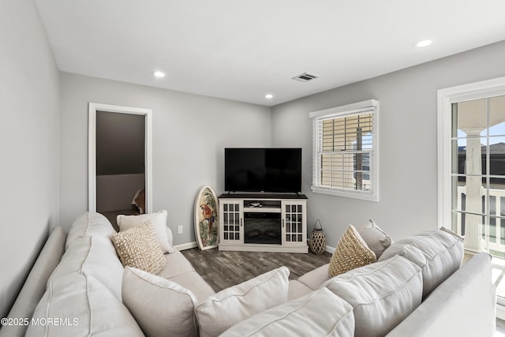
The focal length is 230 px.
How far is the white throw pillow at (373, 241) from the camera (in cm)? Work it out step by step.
Endpoints: (362, 227), (385, 250)
Actual size ≈ 24.0 cm
Size in the image = sqrt((385 - 362)^2 + (250 - 227)^2) = 33 px
Depth = focal length * actual size / size in the image = 230 * 24.0 / 33 = 167.3 cm
